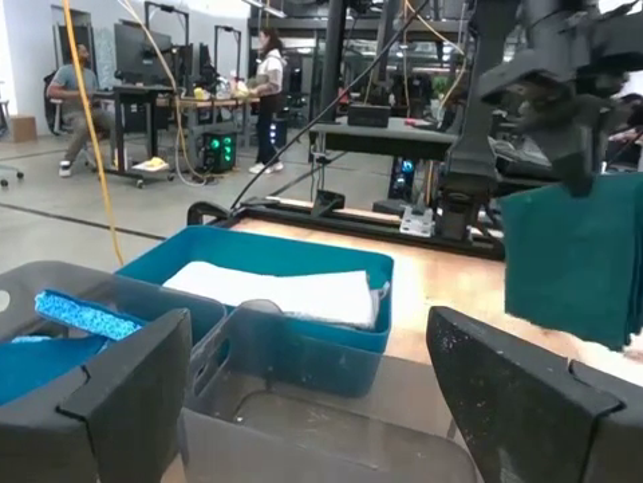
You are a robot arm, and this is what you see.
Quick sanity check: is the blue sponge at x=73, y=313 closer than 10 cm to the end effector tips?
no
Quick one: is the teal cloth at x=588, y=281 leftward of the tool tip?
no
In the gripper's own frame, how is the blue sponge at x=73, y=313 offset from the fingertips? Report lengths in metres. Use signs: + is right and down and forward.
-0.139, 0.084, 0.157
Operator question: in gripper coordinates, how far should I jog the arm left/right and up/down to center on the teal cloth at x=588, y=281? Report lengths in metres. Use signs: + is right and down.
0.263, 0.097
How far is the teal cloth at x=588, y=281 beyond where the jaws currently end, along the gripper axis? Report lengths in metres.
0.238
